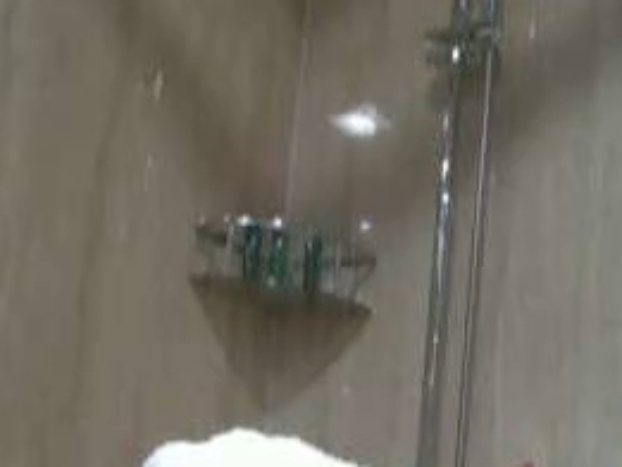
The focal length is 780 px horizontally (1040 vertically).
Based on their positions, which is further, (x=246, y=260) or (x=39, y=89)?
(x=246, y=260)

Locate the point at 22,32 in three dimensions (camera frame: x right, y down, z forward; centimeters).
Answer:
(-41.8, -21.8, 110.4)

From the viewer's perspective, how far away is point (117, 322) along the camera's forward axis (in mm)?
1181

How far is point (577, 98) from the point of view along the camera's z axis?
1.180 metres

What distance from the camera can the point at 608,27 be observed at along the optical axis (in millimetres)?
1180

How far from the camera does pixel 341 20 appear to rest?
4.972 ft

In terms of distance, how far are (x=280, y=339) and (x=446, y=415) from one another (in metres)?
0.353

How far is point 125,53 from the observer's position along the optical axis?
1.240 meters

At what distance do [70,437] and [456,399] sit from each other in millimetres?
572

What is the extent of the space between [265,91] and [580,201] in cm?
59.6

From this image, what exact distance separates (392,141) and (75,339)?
596mm

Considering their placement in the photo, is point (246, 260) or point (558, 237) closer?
point (558, 237)

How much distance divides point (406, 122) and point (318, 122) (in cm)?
20.1

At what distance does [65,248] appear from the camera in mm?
1122

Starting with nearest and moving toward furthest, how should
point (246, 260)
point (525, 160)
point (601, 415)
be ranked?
point (601, 415) < point (525, 160) < point (246, 260)

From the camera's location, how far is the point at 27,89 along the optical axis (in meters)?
1.099

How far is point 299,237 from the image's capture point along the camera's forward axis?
1.376 meters

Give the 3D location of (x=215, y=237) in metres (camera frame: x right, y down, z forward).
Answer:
(-0.168, 0.005, 1.349)

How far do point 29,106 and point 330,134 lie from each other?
0.574 m

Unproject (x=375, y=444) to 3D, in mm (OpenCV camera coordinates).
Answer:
(100, 252, 1233)

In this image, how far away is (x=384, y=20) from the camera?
1445mm

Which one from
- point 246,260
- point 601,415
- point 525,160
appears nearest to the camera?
point 601,415
